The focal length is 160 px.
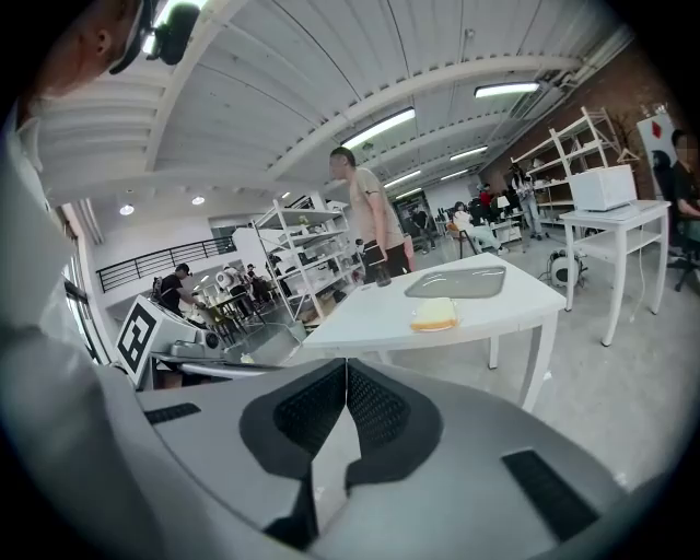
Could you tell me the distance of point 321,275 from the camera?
2474 mm

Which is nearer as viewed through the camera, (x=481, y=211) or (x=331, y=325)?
(x=331, y=325)

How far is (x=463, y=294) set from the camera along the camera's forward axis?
1.562 feet

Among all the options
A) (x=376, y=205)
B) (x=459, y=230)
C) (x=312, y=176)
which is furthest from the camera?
(x=312, y=176)

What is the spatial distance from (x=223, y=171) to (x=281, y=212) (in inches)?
50.73

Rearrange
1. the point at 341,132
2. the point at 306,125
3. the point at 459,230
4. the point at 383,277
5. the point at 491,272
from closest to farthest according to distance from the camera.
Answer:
the point at 491,272
the point at 383,277
the point at 306,125
the point at 341,132
the point at 459,230

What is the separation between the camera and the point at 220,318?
8.336 ft

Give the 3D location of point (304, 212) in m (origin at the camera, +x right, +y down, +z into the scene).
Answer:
(-0.735, -1.047, 2.586)

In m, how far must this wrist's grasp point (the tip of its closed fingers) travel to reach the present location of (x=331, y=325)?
0.591

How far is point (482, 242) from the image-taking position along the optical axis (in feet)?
9.453

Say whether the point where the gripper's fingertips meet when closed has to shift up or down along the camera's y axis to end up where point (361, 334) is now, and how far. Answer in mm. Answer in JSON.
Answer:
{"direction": "down", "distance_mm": 138}

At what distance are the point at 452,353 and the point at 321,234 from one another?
2432 mm

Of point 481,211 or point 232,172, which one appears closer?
point 232,172

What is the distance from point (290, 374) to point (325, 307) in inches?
101.31

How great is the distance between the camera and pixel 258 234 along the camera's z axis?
7.613ft

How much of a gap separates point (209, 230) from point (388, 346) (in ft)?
30.323

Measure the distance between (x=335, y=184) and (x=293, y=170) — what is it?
4.695 feet

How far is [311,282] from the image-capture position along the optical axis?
234.9 cm

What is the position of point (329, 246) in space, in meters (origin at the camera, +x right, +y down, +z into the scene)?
(-0.372, -0.566, 3.141)

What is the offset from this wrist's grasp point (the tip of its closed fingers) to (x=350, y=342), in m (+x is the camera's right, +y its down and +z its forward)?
(0.012, 0.164, 0.404)

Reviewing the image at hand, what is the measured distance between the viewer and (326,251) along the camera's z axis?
10.089ft

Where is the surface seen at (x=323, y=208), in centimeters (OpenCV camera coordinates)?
(-66.9, -175.1, 407.1)

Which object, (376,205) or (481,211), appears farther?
(481,211)

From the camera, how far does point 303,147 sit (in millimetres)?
2170

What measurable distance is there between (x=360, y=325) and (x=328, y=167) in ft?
13.254

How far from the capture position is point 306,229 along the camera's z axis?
2691mm

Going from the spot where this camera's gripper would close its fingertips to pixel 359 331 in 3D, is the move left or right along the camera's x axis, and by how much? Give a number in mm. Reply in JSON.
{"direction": "right", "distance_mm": 42}
